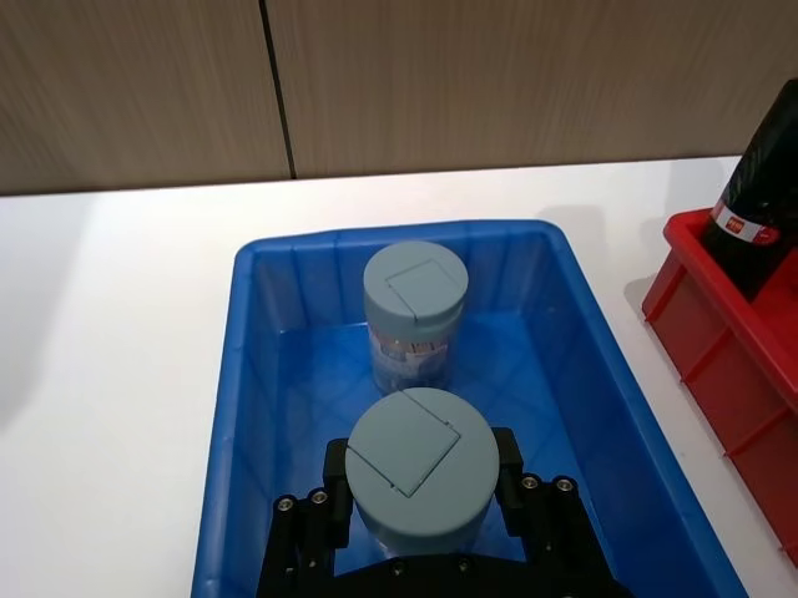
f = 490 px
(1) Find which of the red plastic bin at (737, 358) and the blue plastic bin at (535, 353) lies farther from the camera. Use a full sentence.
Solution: Between the blue plastic bin at (535, 353) and the red plastic bin at (737, 358), the one that lies farther from the camera is the blue plastic bin.
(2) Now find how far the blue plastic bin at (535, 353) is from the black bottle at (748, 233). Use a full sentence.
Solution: The segment joining the black bottle at (748, 233) and the blue plastic bin at (535, 353) has a length of 4.9 in.
